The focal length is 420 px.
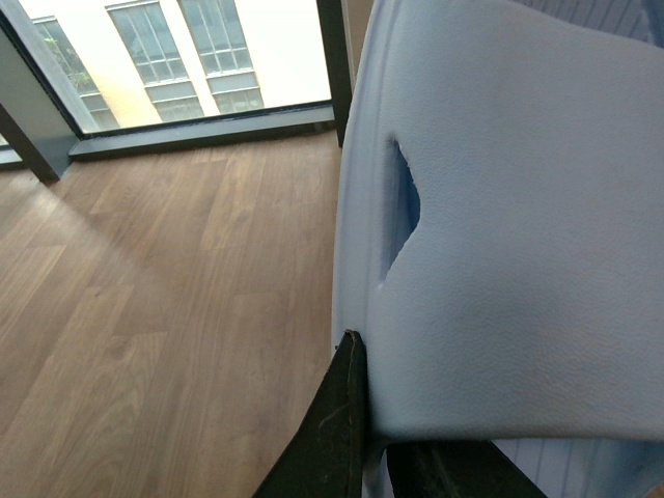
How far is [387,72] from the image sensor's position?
88mm

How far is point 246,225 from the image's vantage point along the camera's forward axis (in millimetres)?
895

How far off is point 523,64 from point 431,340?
0.055 metres

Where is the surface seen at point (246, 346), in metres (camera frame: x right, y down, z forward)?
(-0.140, 0.149, 0.682)

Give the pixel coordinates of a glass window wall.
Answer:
(187, 62)

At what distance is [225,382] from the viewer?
2.109ft

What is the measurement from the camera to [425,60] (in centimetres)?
8.0

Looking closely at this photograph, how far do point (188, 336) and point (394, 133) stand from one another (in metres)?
0.707

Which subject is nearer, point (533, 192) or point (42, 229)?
point (533, 192)

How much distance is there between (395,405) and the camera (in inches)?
2.68

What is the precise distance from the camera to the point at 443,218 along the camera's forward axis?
0.070 metres

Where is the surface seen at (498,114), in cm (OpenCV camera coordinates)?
(3.0, -2.5, 7.4)

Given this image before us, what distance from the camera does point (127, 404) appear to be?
0.649 meters

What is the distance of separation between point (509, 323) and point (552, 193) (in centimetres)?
2.4

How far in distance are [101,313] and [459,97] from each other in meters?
0.864

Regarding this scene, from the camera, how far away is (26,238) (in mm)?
999

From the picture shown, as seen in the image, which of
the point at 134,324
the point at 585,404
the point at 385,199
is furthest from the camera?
the point at 134,324

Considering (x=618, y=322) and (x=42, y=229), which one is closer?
(x=618, y=322)
